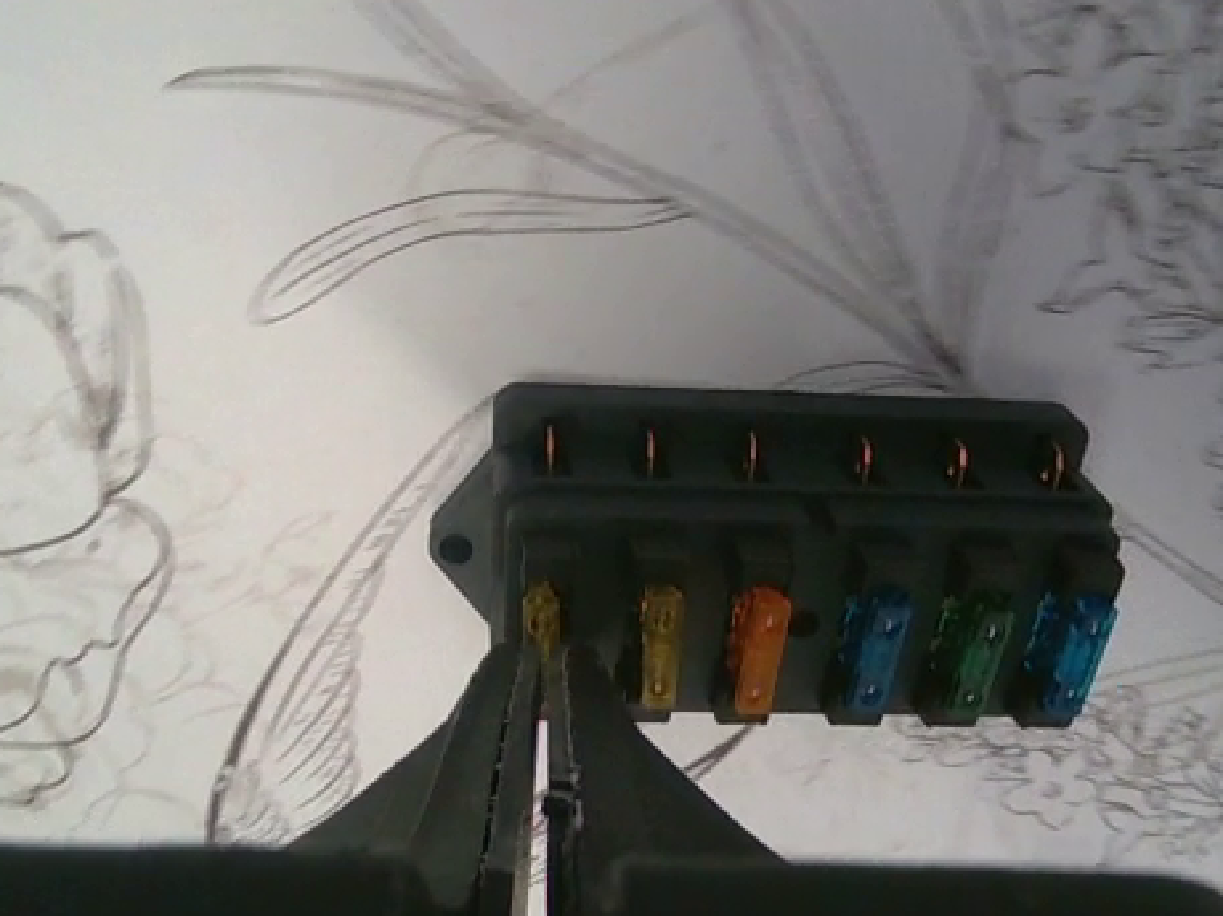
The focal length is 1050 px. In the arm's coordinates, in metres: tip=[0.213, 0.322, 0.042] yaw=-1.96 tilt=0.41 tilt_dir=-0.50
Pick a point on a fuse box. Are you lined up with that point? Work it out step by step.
Fuse box: at (765, 553)
Spot straight below the gripper: (511, 583)
Gap right in the image ≈ 0.036 m
Gap up in the image ≈ 0.016 m
Image right, in the arm's axes = (cos(yaw), sin(yaw)) = (cos(-1.96), sin(-1.96)) = (-0.379, -0.925)
Image up, in the arm's axes = (-sin(yaw), cos(yaw)) = (0.925, -0.379)
Move = gap right · image right + gap up · image up = 0.036 · (-0.379, -0.925) + 0.016 · (0.925, -0.379) = (0.001, -0.039) m
Target = tip + move = (0.213, 0.322) + (0.001, -0.039) = (0.214, 0.283) m
Length of the move = √(0.001² + (-0.039)²) = 0.039 m
Lined up (within 0.02 m)? 0.039 ≥ 0.02, so no
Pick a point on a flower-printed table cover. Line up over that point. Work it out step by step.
Flower-printed table cover: at (139, 229)
Spot straight below the gripper: (511, 583)
Gap right in the image ≈ -0.053 m
Gap up in the image ≈ 0.056 m
Image right, in the arm's axes = (cos(yaw), sin(yaw)) = (cos(-1.96), sin(-1.96)) = (-0.379, -0.925)
Image up, in the arm's axes = (-sin(yaw), cos(yaw)) = (0.925, -0.379)
Move = gap right · image right + gap up · image up = -0.053 · (-0.379, -0.925) + 0.056 · (0.925, -0.379) = (0.072, 0.028) m
Target = tip + move = (0.213, 0.322) + (0.072, 0.028) = (0.285, 0.350) m
Length of the move = √(0.072² + 0.028²) = 0.077 m
Already lined up (within 0.02 m)? 0.077 ≥ 0.02, so no
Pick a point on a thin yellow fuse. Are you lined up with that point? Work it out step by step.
Thin yellow fuse: at (664, 601)
Spot straight below the gripper: (511, 583)
Gap right in the image ≈ 0.021 m
Gap up in the image ≈ 0.011 m
Image right, in the arm's axes = (cos(yaw), sin(yaw)) = (cos(-1.96), sin(-1.96)) = (-0.379, -0.925)
Image up, in the arm's axes = (-sin(yaw), cos(yaw)) = (0.925, -0.379)
Move = gap right · image right + gap up · image up = 0.021 · (-0.379, -0.925) + 0.011 · (0.925, -0.379) = (0.002, -0.024) m
Target = tip + move = (0.213, 0.322) + (0.002, -0.024) = (0.215, 0.298) m
Length of the move = √(0.002² + (-0.024)²) = 0.024 m
Lined up (within 0.02 m)? 0.024 ≥ 0.02, so no
